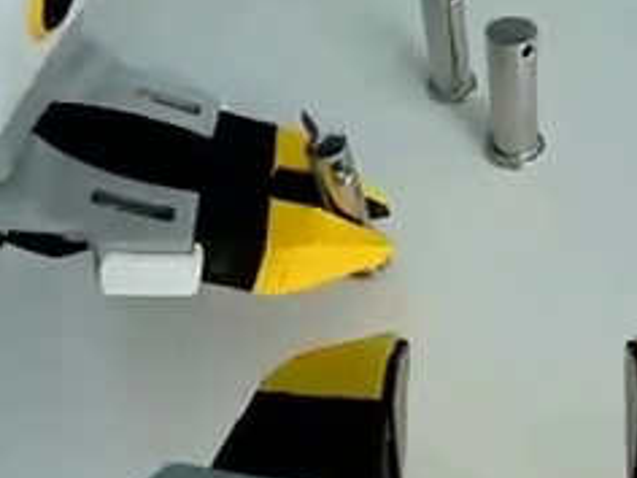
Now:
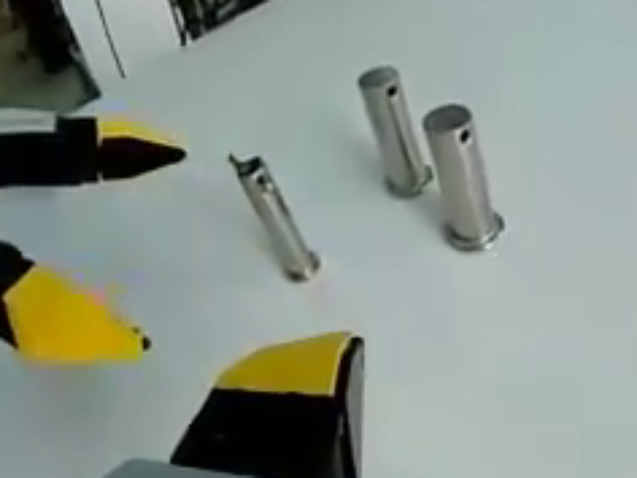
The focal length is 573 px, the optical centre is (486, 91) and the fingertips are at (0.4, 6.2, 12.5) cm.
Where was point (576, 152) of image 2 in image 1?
[626, 84]
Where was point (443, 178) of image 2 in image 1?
[495, 91]
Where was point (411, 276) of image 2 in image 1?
[450, 191]
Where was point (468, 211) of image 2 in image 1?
[513, 127]
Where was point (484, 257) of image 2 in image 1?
[523, 176]
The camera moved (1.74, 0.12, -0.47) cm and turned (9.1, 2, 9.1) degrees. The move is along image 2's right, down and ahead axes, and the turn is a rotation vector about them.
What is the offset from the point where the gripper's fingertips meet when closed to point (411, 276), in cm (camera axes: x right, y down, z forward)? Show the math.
Match in image 1: (450, 191)
Lens distortion: small
Corrected for the turn = (450, 191) rotated by (-9.1, -2, -9.1) degrees = (452, 295)
Disparity in x = 452 - 411 = 41 px
Pixels from centre = 452 - 486 = -34 px
Depth = (focal length * move right - pixels from centre * move ahead) / disparity = (573 * 1.74 - (-34) * (-0.47)) / 41 = (997.02 - 15.98) / 41 = 981.04 / 41 = 23.9 cm
Right of the camera: about -3.3 cm
Down from the camera: about 8.1 cm
From the fingertips = (right, down, depth) - fingertips = (-3.3, 8.1, 23.9) - (0.4, 6.2, 12.5) = (-3.7, 1.9, 11.4) cm
Would the fingertips close on that exact spot? no
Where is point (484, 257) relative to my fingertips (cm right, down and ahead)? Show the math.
Match in image 1: (523, 176)
Lens distortion: small
Corrected for the turn = (523, 176) rotated by (-9.1, -2, -9.1) degrees = (525, 266)
Disparity in x = 525 - 484 = 41 px
Pixels from centre = 525 - 486 = 39 px
Depth = (focal length * move right - pixels from centre * move ahead) / disparity = (573 * 1.74 - 39 * (-0.47)) / 41 = (997.02 - (-18.33)) / 41 = 1015.35 / 41 = 24.8 cm
Right of the camera: about -0.1 cm
Down from the camera: about 7.4 cm
From the fingertips = (right, down, depth) - fingertips = (-0.1, 7.4, 24.8) - (0.4, 6.2, 12.5) = (-0.5, 1.2, 12.3) cm
Would the fingertips close on that exact spot? no
